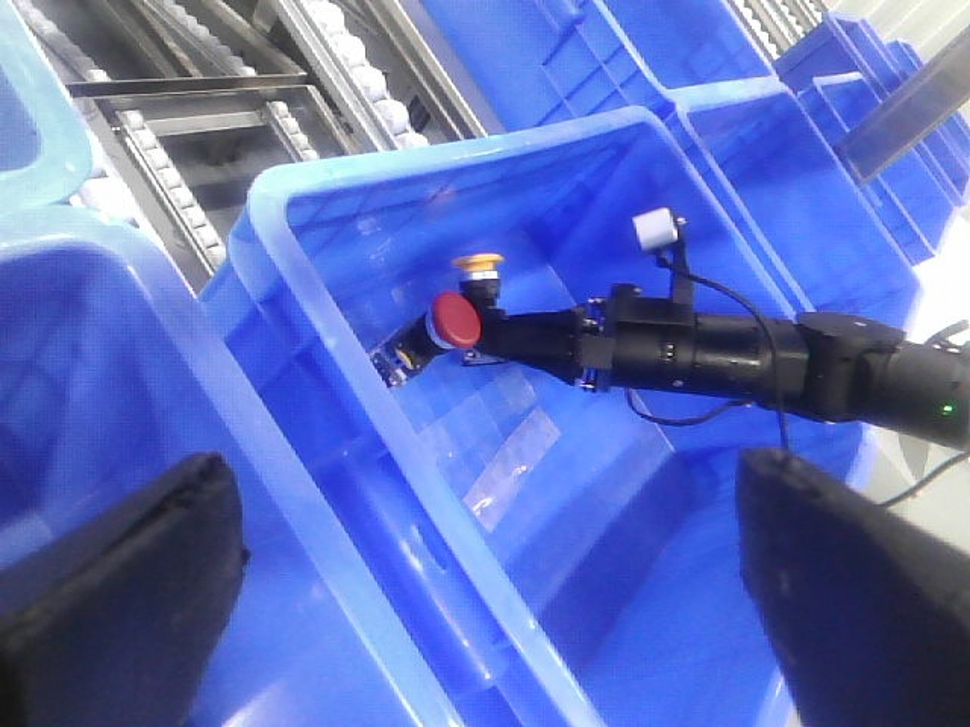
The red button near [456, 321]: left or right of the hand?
left
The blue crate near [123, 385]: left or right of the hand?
left
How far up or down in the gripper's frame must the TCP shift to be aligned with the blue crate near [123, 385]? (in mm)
35 millimetres down
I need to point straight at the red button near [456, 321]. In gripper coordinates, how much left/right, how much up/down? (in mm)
13 millimetres left and 81 millimetres down
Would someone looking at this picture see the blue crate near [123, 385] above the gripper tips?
yes
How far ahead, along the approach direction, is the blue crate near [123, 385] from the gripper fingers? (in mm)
about 139 millimetres
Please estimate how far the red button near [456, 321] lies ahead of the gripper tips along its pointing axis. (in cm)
about 33.1 centimetres
